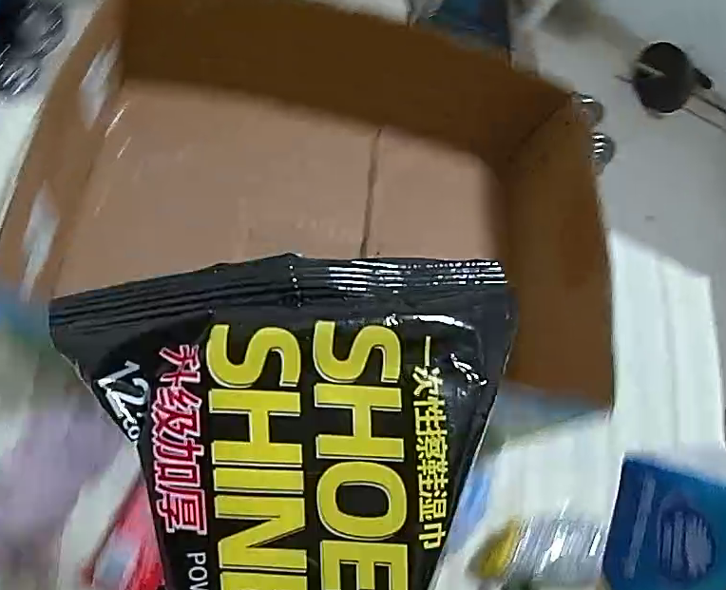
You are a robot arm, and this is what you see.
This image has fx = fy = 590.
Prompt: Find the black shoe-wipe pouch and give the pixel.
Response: (x=296, y=486)

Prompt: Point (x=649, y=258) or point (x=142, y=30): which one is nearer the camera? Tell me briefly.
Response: The nearer one is point (x=142, y=30).

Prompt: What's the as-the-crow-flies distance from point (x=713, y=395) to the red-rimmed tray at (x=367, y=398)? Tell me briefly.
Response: This photo doesn't show any red-rimmed tray.

